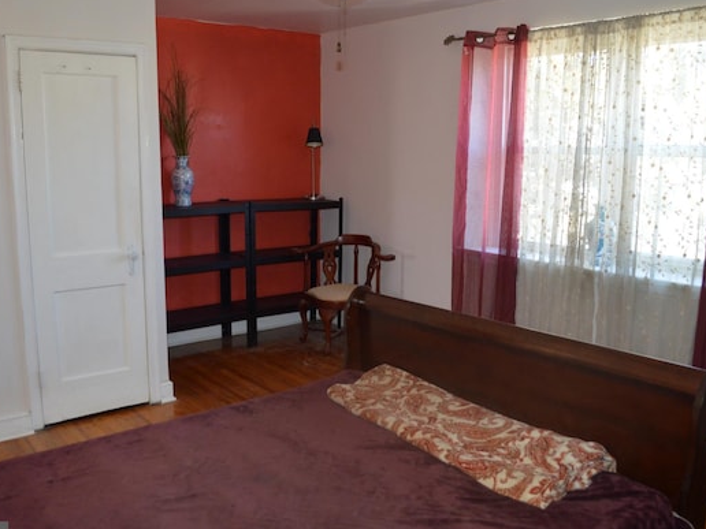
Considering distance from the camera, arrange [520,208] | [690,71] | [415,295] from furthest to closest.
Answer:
[415,295]
[520,208]
[690,71]

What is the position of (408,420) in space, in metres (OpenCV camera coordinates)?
(0.20, 0.56, 2.37)

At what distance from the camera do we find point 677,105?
3.28 metres

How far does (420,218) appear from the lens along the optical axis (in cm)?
484

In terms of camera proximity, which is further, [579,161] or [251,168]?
[251,168]

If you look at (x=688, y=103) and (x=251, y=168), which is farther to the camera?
(x=251, y=168)

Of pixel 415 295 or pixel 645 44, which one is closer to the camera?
pixel 645 44

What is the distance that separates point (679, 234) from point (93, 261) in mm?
3095

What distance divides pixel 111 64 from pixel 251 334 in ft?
7.45

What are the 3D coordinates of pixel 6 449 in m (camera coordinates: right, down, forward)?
(-1.77, 0.94, 3.39)

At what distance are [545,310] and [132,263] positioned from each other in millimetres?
2438

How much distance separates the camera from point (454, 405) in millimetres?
2476

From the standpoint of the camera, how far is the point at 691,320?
10.9 ft

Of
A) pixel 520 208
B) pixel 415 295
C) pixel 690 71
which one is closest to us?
pixel 690 71

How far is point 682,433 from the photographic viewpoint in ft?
6.53

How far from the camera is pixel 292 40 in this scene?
5374 millimetres

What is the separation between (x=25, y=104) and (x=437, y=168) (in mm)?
2605

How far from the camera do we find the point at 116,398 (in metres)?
3.87

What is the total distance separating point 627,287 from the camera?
11.7 feet

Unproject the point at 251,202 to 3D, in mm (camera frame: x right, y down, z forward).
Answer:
(-752, -454, 4895)

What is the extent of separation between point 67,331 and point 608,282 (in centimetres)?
298

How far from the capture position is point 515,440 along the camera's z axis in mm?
2170

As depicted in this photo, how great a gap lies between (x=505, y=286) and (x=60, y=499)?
114 inches
